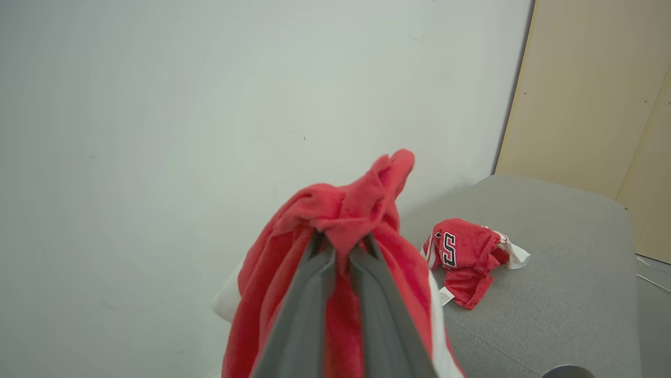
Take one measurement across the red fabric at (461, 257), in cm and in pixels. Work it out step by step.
True size ≈ 12.8 cm
Opposite edges: (445, 280), (483, 227)
Size in pixels = √((483 − 445)² + (280 − 227)²) = 65 px
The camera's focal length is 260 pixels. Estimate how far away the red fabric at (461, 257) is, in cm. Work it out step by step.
Distance from the camera = focal length × true size / size in pixels = 260 × 12.8 / 65 = 51.2 cm
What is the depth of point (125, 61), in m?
0.342
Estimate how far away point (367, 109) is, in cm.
69.1
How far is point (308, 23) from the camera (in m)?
0.509
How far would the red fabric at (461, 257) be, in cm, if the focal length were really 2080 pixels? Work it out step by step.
Distance from the camera = focal length × true size / size in pixels = 2080 × 12.8 / 65 = 409.6 cm
